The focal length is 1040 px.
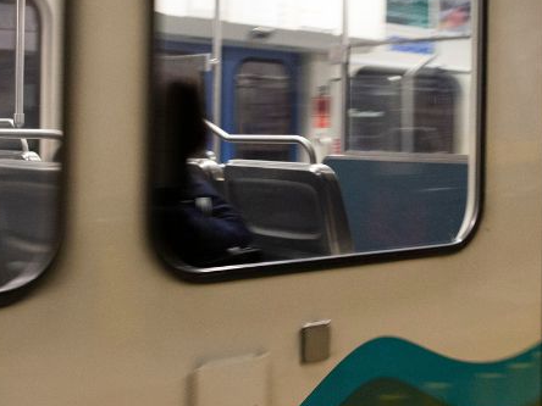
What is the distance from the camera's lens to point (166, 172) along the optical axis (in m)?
1.91

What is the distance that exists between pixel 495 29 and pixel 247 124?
718 millimetres

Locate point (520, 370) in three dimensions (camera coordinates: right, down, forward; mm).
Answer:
(664, 443, 2772)

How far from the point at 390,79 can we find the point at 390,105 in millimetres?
93

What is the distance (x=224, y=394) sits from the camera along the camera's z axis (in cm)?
200

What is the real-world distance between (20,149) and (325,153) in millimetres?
1085

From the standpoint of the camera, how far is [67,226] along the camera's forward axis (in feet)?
5.78

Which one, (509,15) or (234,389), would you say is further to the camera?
(509,15)

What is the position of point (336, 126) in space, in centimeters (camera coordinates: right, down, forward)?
(19, -22, 303)

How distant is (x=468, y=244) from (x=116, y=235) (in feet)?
3.44

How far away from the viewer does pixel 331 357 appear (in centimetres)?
222

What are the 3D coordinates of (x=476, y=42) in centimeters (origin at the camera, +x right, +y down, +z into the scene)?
(52, -40, 258)

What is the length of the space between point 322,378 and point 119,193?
66 cm

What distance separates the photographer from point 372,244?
8.90 ft

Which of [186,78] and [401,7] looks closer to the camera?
[186,78]

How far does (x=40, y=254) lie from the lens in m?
1.75

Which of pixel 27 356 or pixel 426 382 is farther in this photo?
pixel 426 382

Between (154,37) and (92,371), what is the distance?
0.59 meters

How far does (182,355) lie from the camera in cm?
194

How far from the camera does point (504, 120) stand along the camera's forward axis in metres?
2.64

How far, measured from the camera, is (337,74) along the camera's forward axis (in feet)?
10.5
